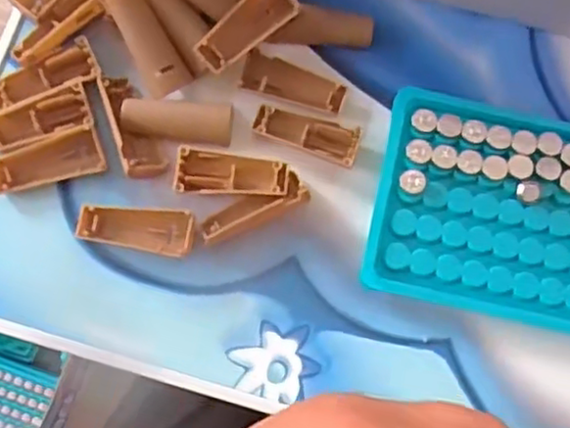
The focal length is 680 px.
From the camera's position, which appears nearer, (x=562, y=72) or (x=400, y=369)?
(x=400, y=369)

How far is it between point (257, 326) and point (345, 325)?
3.9 cm

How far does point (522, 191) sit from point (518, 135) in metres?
0.026

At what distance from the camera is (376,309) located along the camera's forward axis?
29.6 centimetres

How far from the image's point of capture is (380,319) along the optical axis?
0.296 metres

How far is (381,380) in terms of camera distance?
0.292 metres

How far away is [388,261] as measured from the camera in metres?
0.294

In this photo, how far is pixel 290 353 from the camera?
29.4cm

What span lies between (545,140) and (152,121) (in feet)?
0.586

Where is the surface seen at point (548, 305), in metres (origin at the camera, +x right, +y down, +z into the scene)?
(0.115, 0.040, 0.291)

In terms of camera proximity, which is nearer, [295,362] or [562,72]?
[295,362]

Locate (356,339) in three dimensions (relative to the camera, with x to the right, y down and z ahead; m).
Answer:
(0.031, 0.055, 0.295)

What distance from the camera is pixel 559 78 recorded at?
1.085 feet

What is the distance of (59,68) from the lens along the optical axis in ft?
1.047

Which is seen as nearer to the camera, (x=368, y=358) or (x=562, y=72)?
(x=368, y=358)

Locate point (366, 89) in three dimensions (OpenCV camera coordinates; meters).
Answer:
(0.040, -0.061, 0.331)

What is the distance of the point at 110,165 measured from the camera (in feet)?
1.009

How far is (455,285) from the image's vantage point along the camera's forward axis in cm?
29.4

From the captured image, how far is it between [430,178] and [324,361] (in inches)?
3.73

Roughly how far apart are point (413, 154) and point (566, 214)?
0.074m

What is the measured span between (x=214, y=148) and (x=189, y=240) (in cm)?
4.4
